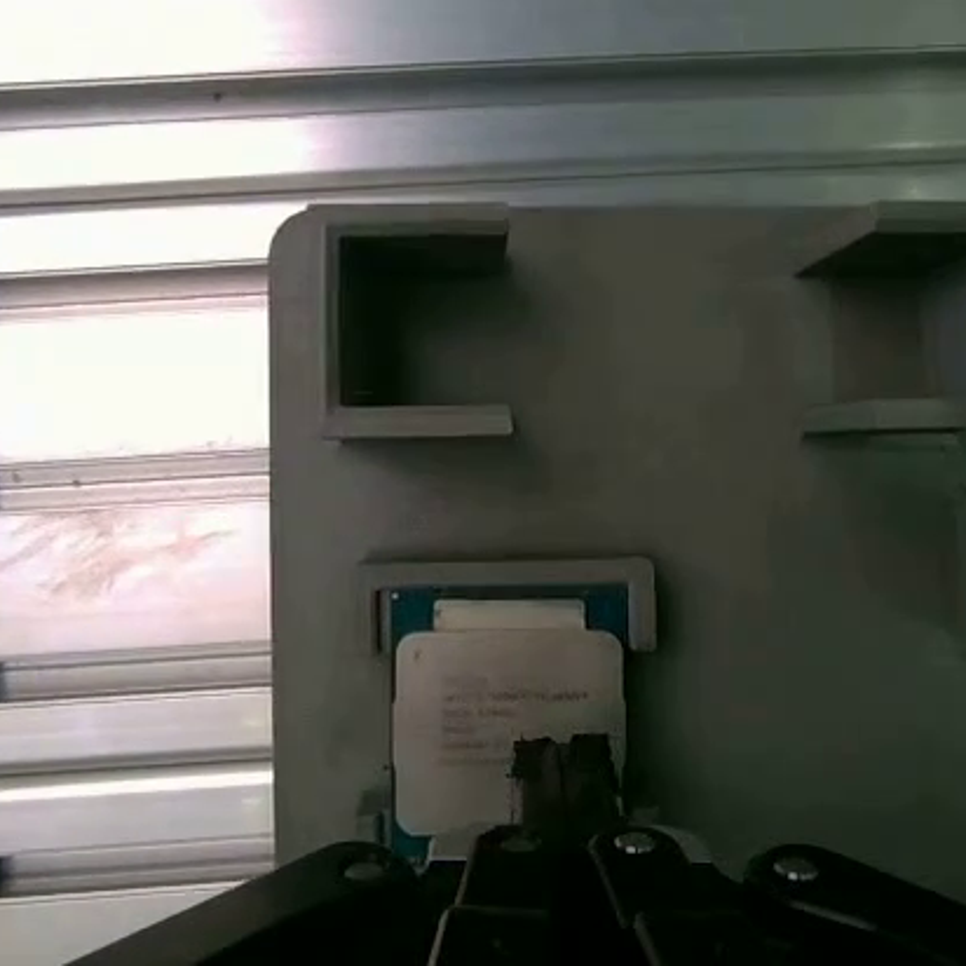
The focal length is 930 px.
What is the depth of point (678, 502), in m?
0.191
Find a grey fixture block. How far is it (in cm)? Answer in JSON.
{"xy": [943, 308], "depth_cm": 18.3}
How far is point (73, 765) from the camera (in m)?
0.192
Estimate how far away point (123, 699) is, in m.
0.192
